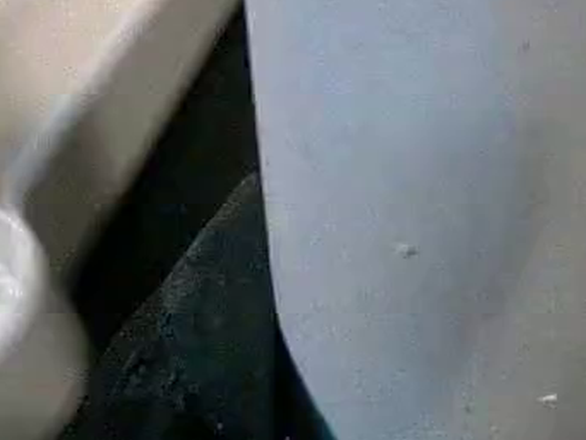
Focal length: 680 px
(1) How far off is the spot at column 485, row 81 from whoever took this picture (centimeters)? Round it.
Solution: 5
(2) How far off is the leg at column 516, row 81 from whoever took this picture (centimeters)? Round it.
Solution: 5
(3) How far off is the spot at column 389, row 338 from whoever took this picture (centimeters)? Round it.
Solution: 6
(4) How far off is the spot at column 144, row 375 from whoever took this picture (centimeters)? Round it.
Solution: 7
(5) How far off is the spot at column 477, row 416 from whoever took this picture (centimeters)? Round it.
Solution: 6
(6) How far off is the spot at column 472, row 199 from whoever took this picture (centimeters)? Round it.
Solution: 5
